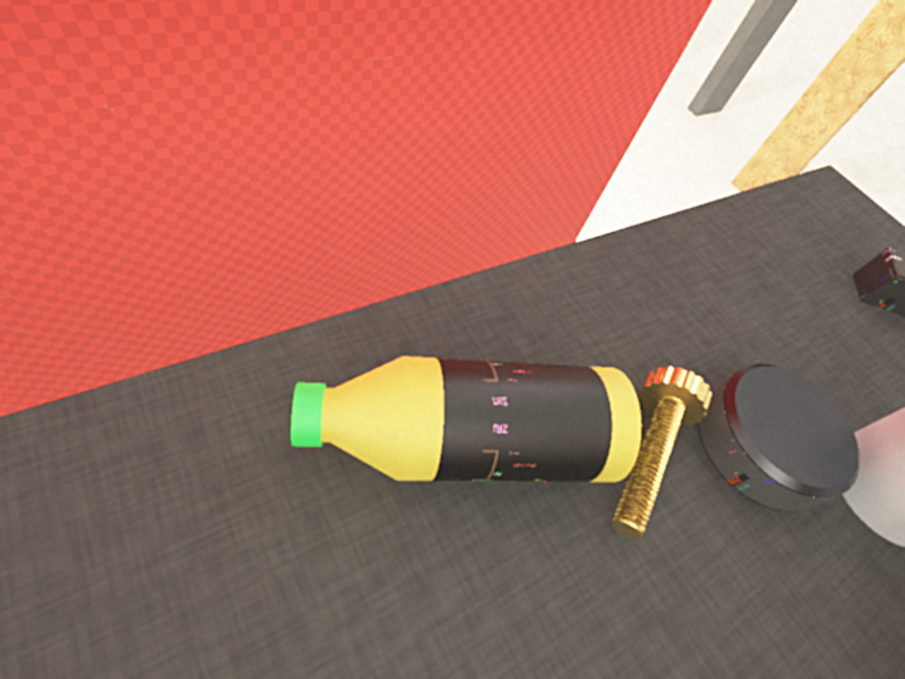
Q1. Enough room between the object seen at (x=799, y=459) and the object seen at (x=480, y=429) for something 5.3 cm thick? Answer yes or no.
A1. Yes

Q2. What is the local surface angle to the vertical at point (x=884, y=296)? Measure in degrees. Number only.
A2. 0

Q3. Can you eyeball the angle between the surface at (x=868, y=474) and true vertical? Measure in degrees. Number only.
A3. 2

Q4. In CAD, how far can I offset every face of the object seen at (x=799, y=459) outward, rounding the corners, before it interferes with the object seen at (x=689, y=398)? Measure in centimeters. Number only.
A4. 0.4

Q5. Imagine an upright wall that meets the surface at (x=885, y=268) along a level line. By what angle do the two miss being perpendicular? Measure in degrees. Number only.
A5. 90

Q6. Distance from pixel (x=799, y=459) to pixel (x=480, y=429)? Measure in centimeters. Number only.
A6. 19.1

